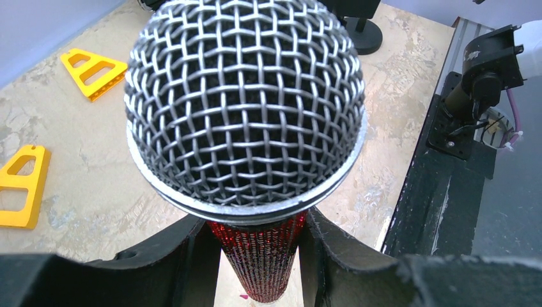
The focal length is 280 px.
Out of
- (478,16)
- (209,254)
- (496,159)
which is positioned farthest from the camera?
(478,16)

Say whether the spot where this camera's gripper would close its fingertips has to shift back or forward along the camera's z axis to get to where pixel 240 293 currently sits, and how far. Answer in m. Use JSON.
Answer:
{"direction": "forward", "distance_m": 0.204}

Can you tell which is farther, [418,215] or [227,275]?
[418,215]

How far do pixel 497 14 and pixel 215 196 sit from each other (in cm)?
80.9

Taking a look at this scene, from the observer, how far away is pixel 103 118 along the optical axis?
47.4 cm

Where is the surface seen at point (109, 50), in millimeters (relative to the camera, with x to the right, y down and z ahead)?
(-338, -214, 554)

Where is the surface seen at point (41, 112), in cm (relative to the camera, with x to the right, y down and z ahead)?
(-40.8, -7.5, 47.4)

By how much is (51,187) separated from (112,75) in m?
0.22

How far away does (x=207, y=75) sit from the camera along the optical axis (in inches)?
2.11

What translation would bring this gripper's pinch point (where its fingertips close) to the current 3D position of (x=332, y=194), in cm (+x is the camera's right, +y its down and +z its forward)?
(9.6, 3.5, 27.8)

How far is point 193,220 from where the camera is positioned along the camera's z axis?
10.6 cm

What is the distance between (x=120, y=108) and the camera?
0.49 meters

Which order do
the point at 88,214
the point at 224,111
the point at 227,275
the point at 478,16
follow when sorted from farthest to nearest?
the point at 478,16, the point at 88,214, the point at 227,275, the point at 224,111

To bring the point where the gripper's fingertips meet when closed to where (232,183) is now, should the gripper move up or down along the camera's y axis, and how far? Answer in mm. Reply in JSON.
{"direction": "up", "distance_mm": 18}

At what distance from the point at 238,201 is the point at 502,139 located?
0.58 meters

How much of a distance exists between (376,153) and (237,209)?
0.44 metres

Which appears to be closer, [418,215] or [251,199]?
[251,199]

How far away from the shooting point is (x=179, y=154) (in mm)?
59

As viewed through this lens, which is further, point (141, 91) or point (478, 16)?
point (478, 16)

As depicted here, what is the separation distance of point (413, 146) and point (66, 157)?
57.6 centimetres

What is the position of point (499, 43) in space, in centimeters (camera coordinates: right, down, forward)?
(31.7, -15.9, 38.5)

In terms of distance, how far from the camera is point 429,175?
442mm

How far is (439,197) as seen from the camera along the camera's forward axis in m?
0.42

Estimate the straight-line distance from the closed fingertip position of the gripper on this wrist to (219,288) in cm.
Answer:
26.1

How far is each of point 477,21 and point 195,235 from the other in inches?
31.85

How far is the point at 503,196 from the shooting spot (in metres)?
0.43

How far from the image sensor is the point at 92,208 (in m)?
0.40
